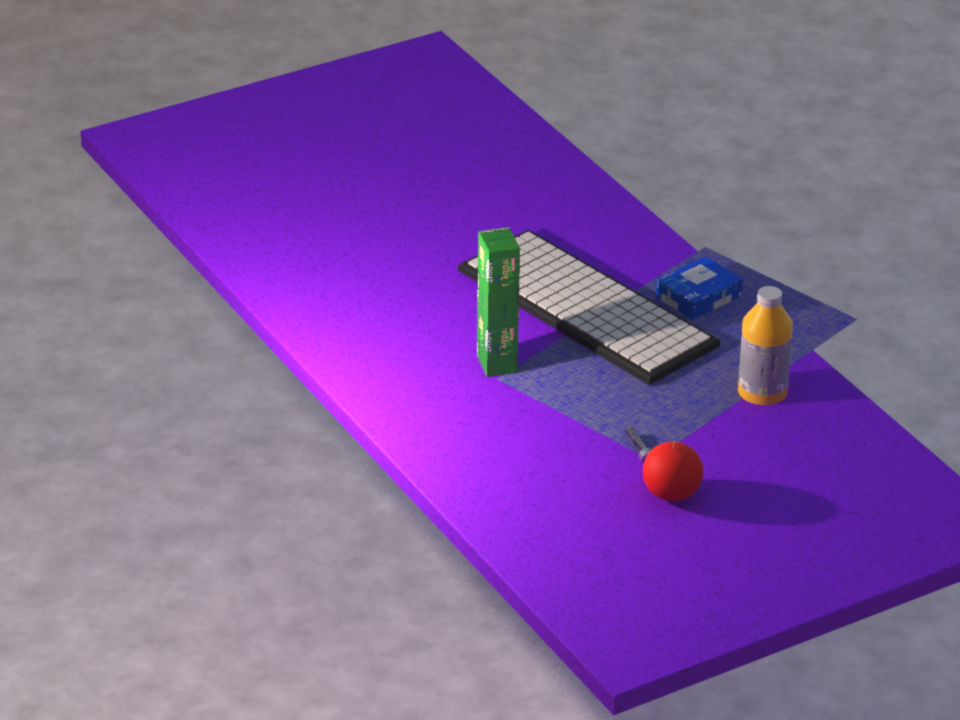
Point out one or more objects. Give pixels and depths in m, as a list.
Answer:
- keyboard [602, 312]: 4.375 m
- bolt [637, 443]: 4.145 m

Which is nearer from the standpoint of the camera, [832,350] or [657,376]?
[657,376]

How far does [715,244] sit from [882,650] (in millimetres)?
1152

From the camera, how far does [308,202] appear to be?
4.620 meters

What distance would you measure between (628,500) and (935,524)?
371 mm

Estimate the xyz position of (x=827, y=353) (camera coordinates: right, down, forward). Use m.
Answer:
(0.598, -0.011, 5.763)

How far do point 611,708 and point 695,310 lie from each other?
767 mm

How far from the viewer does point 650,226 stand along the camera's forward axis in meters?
4.580

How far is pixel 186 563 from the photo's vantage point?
17.281 ft

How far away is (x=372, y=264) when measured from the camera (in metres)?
4.494

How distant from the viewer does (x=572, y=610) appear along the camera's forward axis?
12.788ft

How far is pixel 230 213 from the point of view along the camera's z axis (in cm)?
459.5

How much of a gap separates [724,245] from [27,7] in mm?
1598

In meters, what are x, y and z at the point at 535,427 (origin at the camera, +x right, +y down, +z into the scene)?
(0.069, 0.084, 4.194)

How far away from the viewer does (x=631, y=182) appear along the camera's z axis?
621.3 centimetres

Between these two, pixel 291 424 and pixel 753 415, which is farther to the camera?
pixel 291 424

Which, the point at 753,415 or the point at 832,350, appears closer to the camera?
the point at 753,415

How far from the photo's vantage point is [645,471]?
4051 mm
